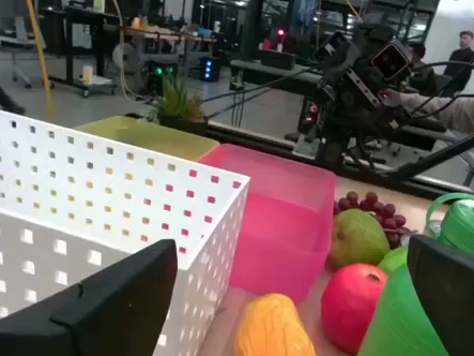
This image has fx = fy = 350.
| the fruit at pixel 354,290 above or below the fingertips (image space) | below |
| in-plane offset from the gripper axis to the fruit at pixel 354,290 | 6.9 cm right; 12.3 cm down |
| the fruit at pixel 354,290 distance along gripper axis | 14.6 cm |
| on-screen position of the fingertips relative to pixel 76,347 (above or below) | above |
